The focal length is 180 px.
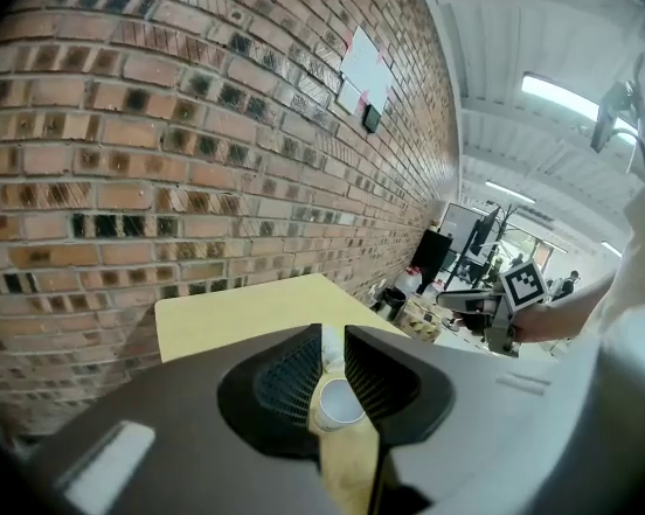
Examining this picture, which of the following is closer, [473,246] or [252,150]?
[252,150]

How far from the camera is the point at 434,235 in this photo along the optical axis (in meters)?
2.248

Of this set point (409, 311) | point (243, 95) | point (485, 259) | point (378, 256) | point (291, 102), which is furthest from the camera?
point (485, 259)

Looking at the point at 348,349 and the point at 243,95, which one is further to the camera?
the point at 243,95

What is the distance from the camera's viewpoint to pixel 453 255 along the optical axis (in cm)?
278.9

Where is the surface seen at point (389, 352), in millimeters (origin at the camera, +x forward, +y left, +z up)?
(73, -30, -43)

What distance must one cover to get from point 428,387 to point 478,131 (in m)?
3.715

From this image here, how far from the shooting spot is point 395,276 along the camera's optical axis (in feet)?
6.839

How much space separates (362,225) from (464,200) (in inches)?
162.39

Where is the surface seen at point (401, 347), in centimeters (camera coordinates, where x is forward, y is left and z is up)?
(7.4, -3.6, -4.3)

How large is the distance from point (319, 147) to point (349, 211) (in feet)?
1.103

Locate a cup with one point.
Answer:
(335, 403)

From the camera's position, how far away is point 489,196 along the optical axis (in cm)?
285.9

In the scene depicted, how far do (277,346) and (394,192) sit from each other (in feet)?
3.660

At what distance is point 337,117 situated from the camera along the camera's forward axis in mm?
461

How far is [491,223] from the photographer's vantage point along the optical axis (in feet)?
5.337

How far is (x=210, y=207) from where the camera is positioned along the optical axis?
0.363 metres

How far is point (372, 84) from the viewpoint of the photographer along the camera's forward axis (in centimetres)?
46.5
